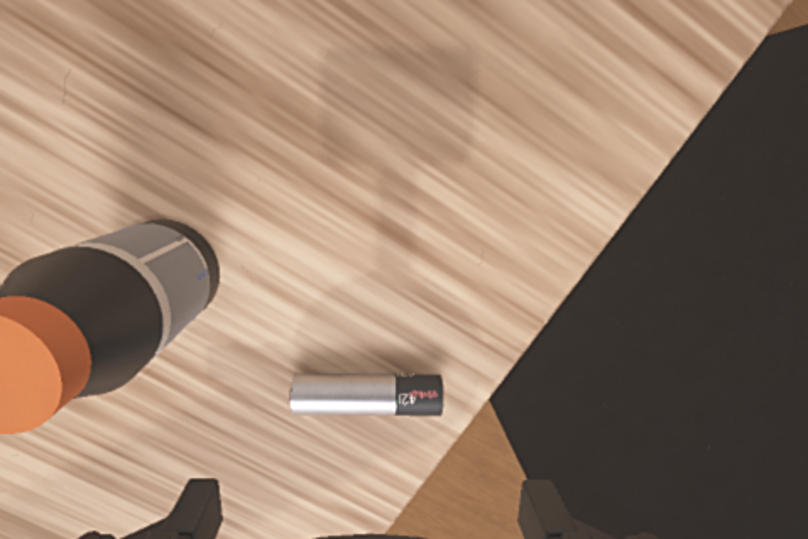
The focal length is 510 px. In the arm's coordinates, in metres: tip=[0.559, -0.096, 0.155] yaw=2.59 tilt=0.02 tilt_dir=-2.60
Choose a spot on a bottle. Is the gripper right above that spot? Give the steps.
Bottle: at (75, 325)
Spot straight below the gripper: (369, 357)
Offset right in the image ≈ -0.072 m
Offset up in the image ≈ 0.047 m
Image right, in the arm's axes = (cos(yaw), sin(yaw)) = (cos(2.59), sin(2.59)) = (-0.852, 0.524)
Image up, in the arm's axes = (-sin(yaw), cos(yaw)) = (-0.524, -0.852)
Move = offset right · image right + offset up · image up = -0.072 · (-0.852, 0.524) + 0.047 · (-0.524, -0.852) = (0.037, -0.078) m
Goal = tip + move = (0.559, -0.096) + (0.037, -0.078) = (0.596, -0.174) m
Distance to move = √(0.037² + (-0.078)²) = 0.086 m
Lined up (within 0.02 m)? 0.086 ≥ 0.02, so no
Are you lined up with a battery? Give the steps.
Battery: at (367, 394)
Spot straight below the gripper: (369, 357)
Offset right in the image ≈ -0.001 m
Offset up in the image ≈ -0.010 m
Image right, in the arm's axes = (cos(yaw), sin(yaw)) = (cos(2.59), sin(2.59)) = (-0.852, 0.524)
Image up, in the arm's axes = (-sin(yaw), cos(yaw)) = (-0.524, -0.852)
Move = offset right · image right + offset up · image up = -0.001 · (-0.852, 0.524) + (-0.010) · (-0.524, -0.852) = (0.006, 0.008) m
Goal = tip + move = (0.559, -0.096) + (0.006, 0.008) = (0.565, -0.088) m
Distance to move = √(0.006² + 0.008²) = 0.010 m
Lined up (within 0.02 m)? 0.010 < 0.02, so yes
